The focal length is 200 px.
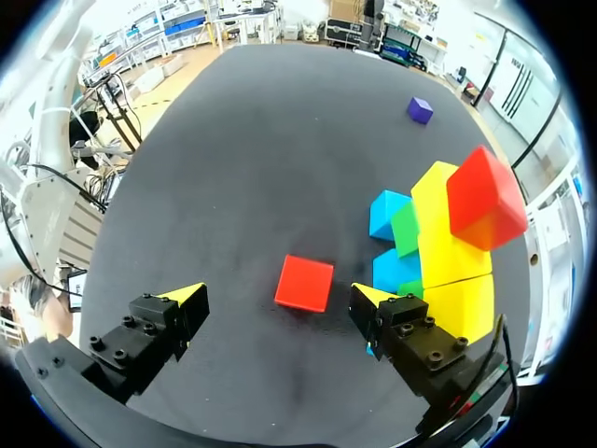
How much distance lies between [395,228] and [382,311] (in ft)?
0.241

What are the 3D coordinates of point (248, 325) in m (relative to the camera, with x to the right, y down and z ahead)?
(-0.027, 0.077, 0.125)

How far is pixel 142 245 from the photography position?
0.148 metres

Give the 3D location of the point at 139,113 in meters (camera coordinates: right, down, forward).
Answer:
(-1.673, -1.190, 1.553)

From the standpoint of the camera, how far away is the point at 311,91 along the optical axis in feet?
0.813

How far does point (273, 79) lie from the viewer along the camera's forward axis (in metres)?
0.266

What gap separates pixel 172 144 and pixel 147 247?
13.1 centimetres

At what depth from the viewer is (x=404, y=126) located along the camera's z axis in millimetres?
223

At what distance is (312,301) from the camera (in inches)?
4.18

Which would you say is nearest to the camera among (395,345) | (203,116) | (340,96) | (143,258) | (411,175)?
(395,345)

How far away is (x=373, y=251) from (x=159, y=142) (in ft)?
0.901

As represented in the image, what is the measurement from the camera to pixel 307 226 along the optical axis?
0.519 feet

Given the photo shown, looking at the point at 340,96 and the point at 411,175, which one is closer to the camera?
the point at 411,175

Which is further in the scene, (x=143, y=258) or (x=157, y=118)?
(x=157, y=118)

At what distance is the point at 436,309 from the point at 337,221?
10.7cm

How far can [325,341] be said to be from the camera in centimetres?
12.0

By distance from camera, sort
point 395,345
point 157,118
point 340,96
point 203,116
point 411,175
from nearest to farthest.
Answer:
point 395,345, point 411,175, point 203,116, point 340,96, point 157,118

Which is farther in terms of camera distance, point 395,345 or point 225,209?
point 225,209

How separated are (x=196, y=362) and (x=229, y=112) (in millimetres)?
274

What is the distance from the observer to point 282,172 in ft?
0.593

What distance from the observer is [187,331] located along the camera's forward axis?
0.234ft

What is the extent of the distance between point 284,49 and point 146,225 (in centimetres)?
47.1

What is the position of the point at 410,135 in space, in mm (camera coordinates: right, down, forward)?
(172, -113, 215)
